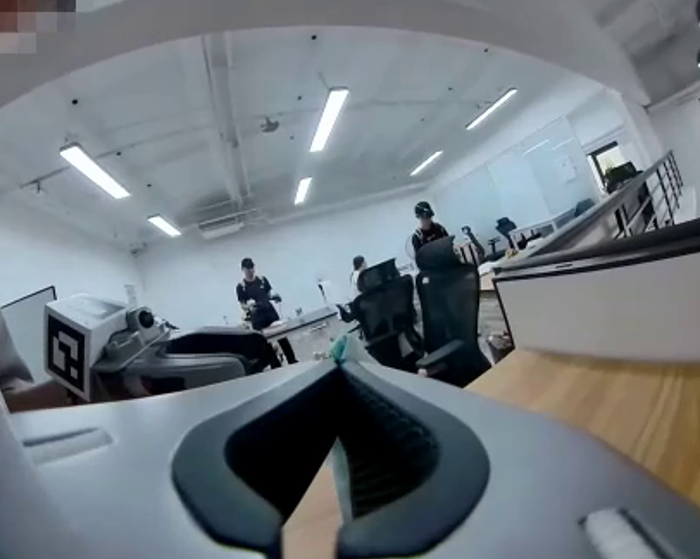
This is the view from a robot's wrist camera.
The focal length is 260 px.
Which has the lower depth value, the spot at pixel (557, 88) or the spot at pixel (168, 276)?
the spot at pixel (557, 88)

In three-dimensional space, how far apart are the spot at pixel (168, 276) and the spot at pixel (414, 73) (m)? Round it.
roughly 6.2 m

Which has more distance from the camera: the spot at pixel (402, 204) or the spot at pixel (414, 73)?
the spot at pixel (402, 204)

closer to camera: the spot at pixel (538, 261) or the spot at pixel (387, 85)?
the spot at pixel (538, 261)

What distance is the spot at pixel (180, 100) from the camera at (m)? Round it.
roughly 2.2 m

